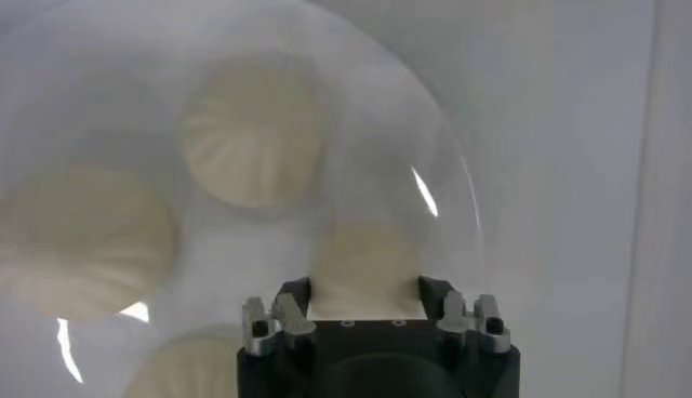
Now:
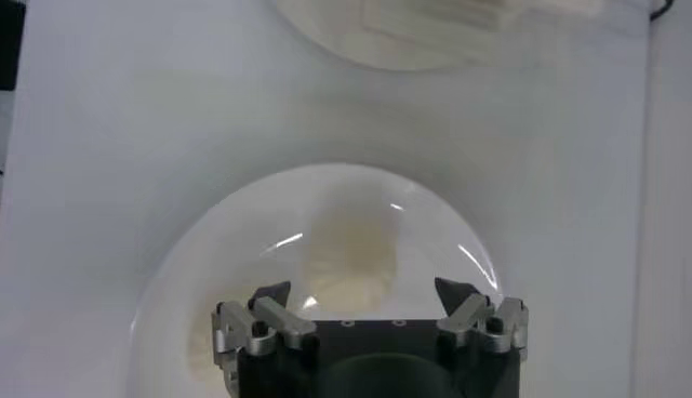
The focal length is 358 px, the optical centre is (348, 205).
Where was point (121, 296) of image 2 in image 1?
out of view
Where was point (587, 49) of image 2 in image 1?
out of view
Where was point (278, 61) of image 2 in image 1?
out of view
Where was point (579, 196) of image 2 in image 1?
[570, 72]
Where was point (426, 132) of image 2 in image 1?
out of view
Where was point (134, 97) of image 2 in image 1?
out of view
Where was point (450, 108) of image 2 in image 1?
out of view
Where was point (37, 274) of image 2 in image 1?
out of view
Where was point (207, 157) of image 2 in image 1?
out of view
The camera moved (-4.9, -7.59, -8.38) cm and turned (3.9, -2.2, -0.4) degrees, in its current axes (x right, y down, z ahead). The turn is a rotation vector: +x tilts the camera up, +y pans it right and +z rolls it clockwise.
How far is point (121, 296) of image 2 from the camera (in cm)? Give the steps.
In image 1: out of view, so can't triangulate
Estimated depth ≈ 26.4 cm
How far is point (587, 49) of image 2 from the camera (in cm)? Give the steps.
In image 1: out of view, so can't triangulate
Estimated depth ≈ 37.3 cm
